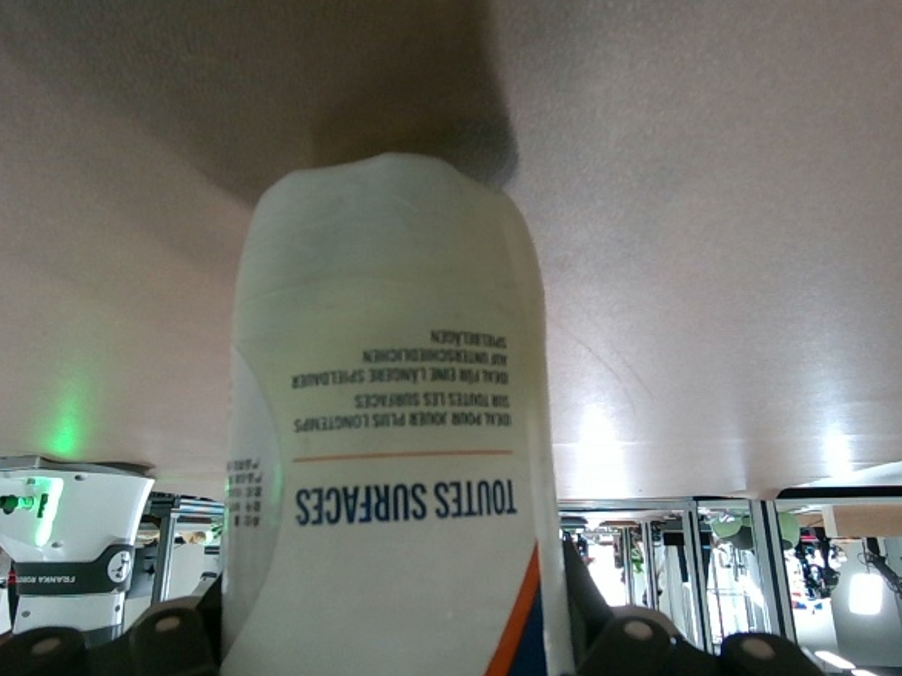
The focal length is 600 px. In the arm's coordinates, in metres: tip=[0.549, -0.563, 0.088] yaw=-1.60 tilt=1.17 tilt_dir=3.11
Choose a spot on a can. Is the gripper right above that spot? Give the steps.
Can: pixel (392, 503)
Where the gripper would land: (412, 263)
Error right in the picture ≈ 0.001 m
Error up in the picture ≈ 0.067 m (as if seen from straight overhead; perspective puts the point's pixel below the landing spot)
Picture right, in the arm's axes = (cos(yaw), sin(yaw)) = (cos(-1.60), sin(-1.60)) = (-0.029, -1.000)
Picture up, in the arm's axes = (-sin(yaw), cos(yaw)) = (1.000, -0.029)
Move = error right × picture right + error up × picture up = 0.001 × (-0.029, -1.000) + 0.067 × (1.000, -0.029) = (0.067, -0.003) m
Goal = tip + move = (0.549, -0.563) + (0.067, -0.003) = (0.616, -0.566) m
Length of the move = √(0.067² + (-0.003)²) = 0.067 m
Lined up (within 0.02 m)? 0.067 ≥ 0.02, so no
